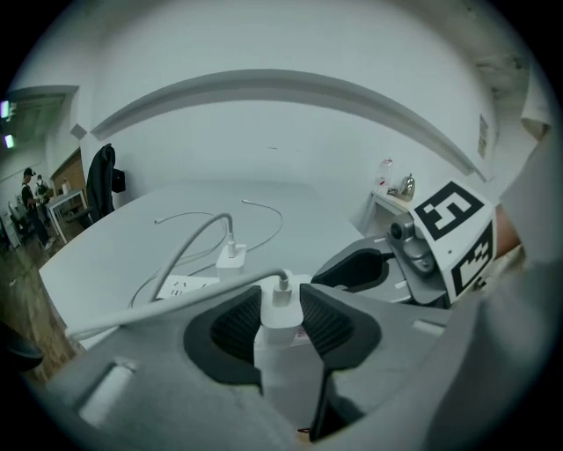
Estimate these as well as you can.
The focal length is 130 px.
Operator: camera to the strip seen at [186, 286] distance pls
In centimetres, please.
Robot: 15.3
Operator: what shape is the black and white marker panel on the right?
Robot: its faces look roughly square.
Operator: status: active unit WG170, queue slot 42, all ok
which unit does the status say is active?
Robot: unit WG170
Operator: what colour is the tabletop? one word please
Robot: white
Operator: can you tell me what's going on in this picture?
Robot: a gripper with black fingers is holding a white charger with a cable attached, over a white table that has another plugged-in charger and some loose cables on it.
